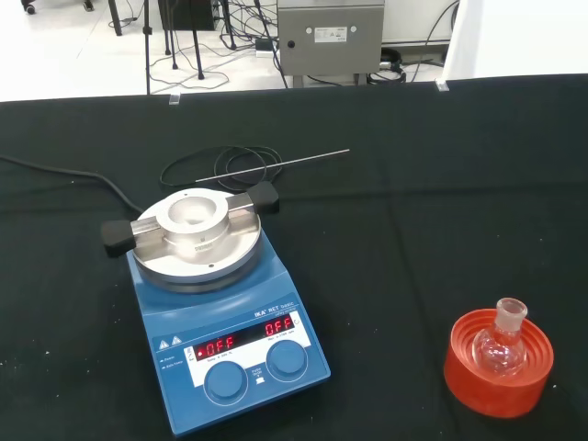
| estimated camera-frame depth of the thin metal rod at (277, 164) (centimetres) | 87.1 |
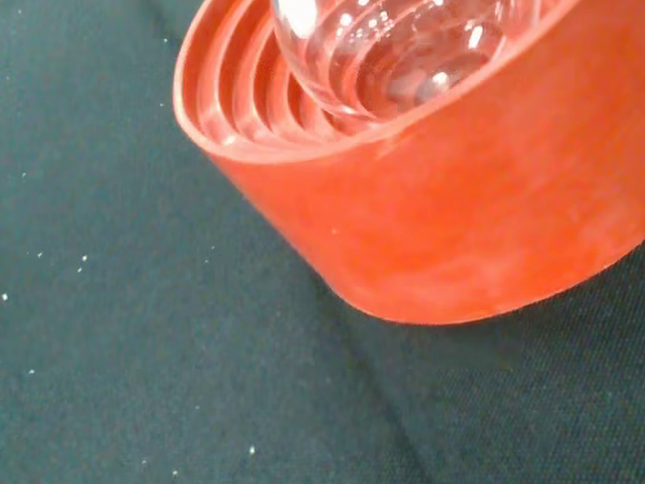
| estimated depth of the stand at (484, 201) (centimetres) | 12.3 |
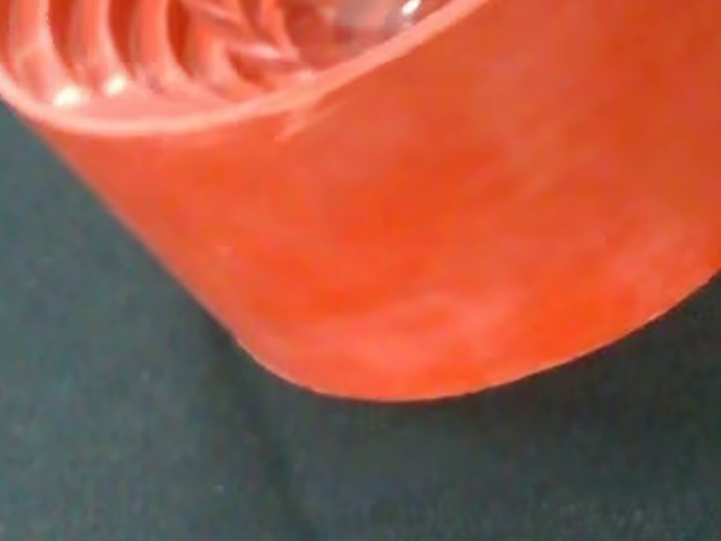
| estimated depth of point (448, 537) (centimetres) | 15.6 |
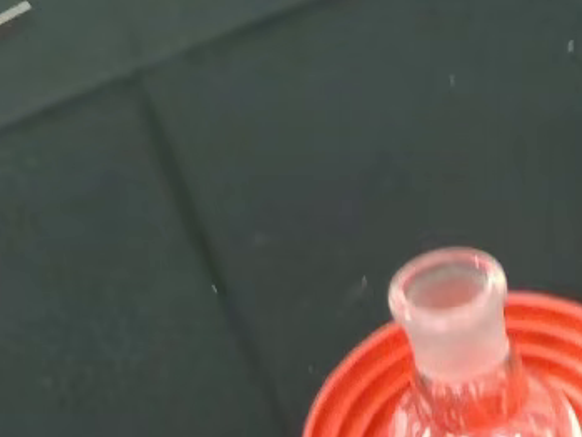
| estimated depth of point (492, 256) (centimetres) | 36.2 |
